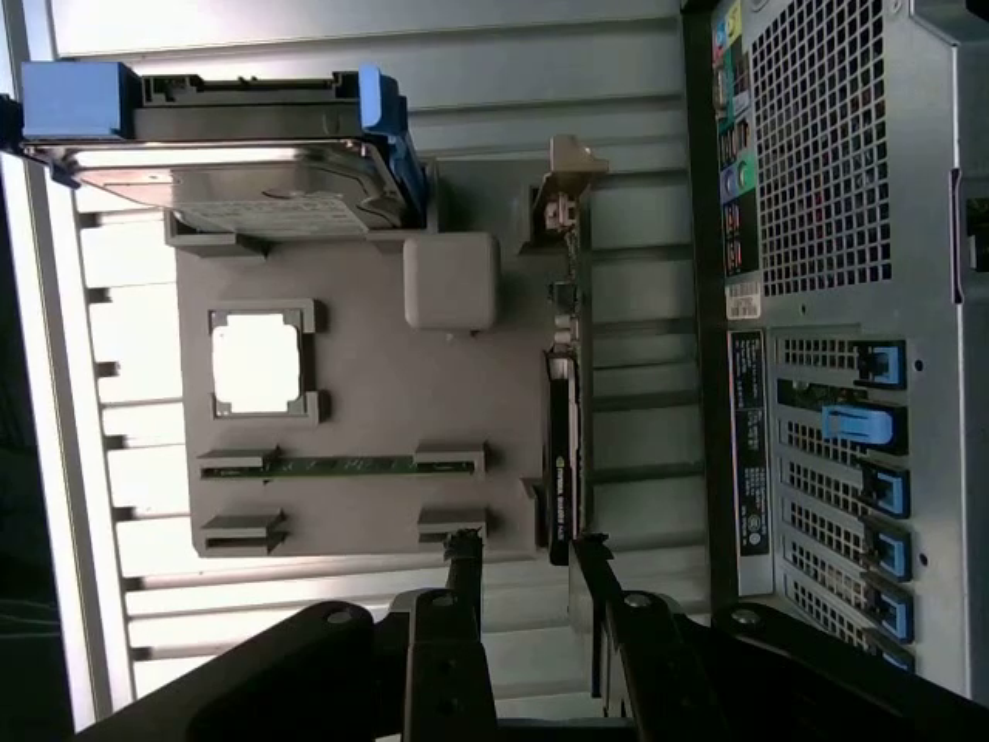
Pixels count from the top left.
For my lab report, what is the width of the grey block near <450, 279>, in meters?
0.03 meters
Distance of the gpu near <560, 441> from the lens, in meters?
0.25 meters
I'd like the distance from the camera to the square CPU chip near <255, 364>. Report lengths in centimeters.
31 centimeters
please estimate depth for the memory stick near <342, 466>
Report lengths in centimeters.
31 centimeters
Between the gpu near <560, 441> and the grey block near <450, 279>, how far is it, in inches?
4 inches
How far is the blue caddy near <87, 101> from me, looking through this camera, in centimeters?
16 centimeters
